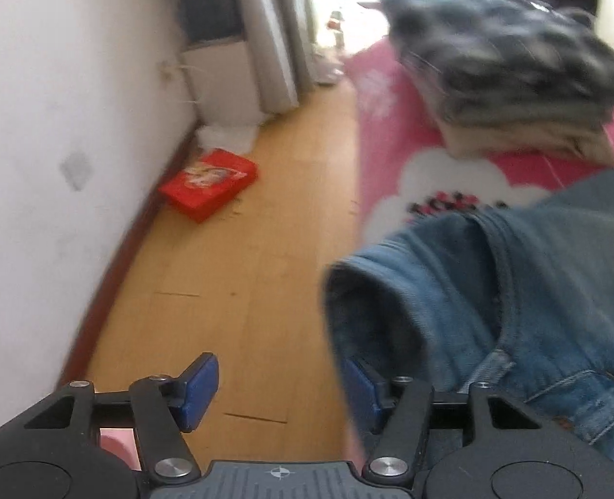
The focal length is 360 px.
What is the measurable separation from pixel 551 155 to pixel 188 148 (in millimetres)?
1137

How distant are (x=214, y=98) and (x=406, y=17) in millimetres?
1027

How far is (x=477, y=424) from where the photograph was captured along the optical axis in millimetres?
71

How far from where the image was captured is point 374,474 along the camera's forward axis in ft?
0.188

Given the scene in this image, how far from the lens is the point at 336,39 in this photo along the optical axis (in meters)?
1.815

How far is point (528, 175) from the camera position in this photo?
282 millimetres

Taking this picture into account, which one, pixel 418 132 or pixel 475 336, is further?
pixel 418 132

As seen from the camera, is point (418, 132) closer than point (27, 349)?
Yes

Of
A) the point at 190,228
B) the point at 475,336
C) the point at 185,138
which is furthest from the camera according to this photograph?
the point at 185,138

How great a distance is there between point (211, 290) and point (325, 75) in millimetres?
1153

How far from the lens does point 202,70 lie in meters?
1.125

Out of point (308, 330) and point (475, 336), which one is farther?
point (308, 330)

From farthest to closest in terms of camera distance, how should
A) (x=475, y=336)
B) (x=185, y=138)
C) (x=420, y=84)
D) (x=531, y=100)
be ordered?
(x=185, y=138), (x=420, y=84), (x=531, y=100), (x=475, y=336)

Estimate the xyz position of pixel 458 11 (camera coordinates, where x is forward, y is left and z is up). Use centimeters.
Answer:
(32.0, -17.4, 27.0)

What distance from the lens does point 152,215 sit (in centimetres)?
100.7

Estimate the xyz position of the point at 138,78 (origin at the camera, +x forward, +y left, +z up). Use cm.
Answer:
(89.2, 47.5, 50.6)

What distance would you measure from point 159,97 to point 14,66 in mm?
557

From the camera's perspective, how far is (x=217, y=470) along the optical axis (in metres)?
0.056

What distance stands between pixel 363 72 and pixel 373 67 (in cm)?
2.0

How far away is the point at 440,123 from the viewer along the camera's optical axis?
1.026ft

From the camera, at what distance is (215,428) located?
0.614 meters

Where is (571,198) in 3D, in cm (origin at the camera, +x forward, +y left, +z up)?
(23.7, -21.4, 4.6)

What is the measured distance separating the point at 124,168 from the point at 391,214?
0.842m
